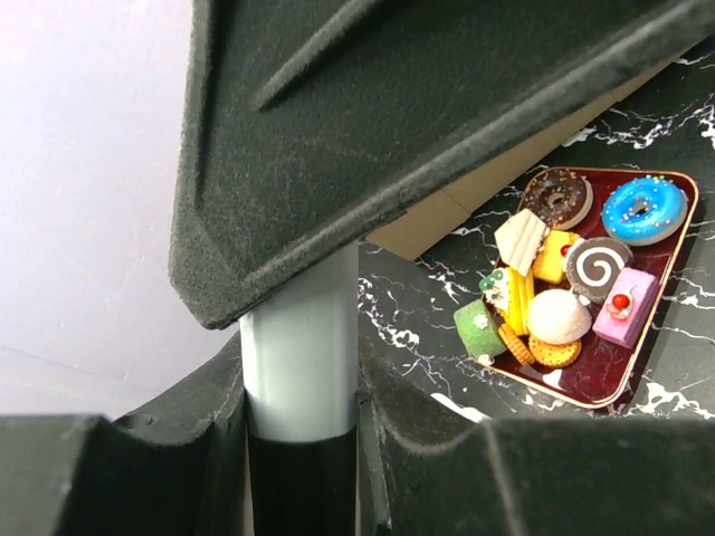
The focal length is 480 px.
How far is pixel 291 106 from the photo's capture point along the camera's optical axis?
6.7 cm

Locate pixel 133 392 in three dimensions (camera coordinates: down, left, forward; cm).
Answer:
(17.4, 31.3, 64.4)

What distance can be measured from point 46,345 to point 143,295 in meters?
0.131

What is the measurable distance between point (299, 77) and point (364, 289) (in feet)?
2.184

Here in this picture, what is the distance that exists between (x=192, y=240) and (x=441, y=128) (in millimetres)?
41

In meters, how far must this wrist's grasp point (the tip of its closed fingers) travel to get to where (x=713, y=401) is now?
0.419

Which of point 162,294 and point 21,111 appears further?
point 162,294

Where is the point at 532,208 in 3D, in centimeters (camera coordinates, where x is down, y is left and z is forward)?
(-6.6, -19.2, 55.7)

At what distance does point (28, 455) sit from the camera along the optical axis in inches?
1.18

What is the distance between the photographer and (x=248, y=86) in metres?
0.067

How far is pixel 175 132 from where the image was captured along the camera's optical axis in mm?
607

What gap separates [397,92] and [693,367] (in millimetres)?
478

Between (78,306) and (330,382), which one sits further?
(78,306)

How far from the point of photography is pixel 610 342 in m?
0.482

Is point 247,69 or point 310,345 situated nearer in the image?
point 247,69

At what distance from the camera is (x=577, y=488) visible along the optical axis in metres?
0.032

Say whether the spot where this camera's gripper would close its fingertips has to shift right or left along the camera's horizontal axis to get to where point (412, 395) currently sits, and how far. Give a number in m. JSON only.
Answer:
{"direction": "right", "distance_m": 0.027}

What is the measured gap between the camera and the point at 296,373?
89mm

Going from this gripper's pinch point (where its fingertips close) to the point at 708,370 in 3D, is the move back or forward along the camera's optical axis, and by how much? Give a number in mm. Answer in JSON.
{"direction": "forward", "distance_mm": 281}

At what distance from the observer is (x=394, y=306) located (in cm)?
67.8

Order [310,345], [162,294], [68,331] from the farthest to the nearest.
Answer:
[162,294], [68,331], [310,345]

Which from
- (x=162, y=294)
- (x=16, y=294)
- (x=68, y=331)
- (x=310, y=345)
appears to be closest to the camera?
(x=310, y=345)

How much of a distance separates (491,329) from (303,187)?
468 mm

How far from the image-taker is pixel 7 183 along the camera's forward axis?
50.6 centimetres

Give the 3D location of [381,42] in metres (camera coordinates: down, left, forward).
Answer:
(-0.029, -0.003, 0.062)

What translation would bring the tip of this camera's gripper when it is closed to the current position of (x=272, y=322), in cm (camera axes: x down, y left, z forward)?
(-0.9, -0.1, -6.2)
